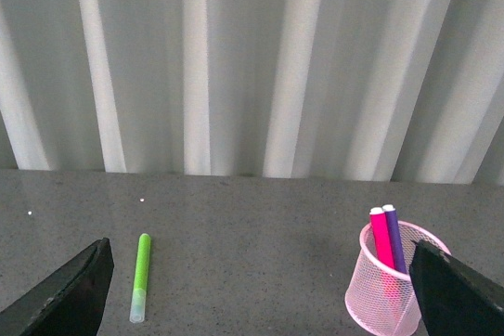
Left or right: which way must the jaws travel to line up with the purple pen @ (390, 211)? Right.
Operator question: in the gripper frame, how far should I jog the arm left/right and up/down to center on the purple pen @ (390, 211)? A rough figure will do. 0.17 meters to the right; 0.16 meters down.
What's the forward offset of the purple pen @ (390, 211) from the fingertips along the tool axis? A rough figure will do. 0.24 meters.
